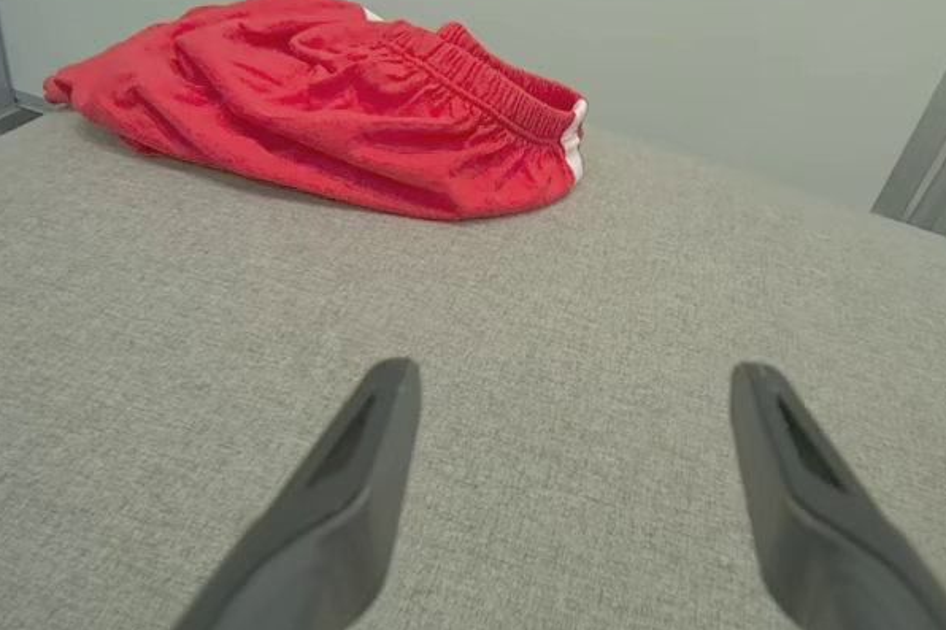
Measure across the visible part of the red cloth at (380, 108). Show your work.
True span ≈ 22.1 cm
Edge pixels: (115, 46), (577, 154)
Apparent span = √((577 − 115)² + (154 − 46)²) = 474 px
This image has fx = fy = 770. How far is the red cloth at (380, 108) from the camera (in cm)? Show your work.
Depth = focal length × true span ÷ apparent span = 770 × 22.1 ÷ 474 = 35.9 cm
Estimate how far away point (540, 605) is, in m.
0.205
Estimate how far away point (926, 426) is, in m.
0.288
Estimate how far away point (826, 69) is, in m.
0.693
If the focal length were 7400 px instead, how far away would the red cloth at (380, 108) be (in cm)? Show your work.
Depth = focal length × true span ÷ apparent span = 7400 × 22.1 ÷ 474 = 345.0 cm
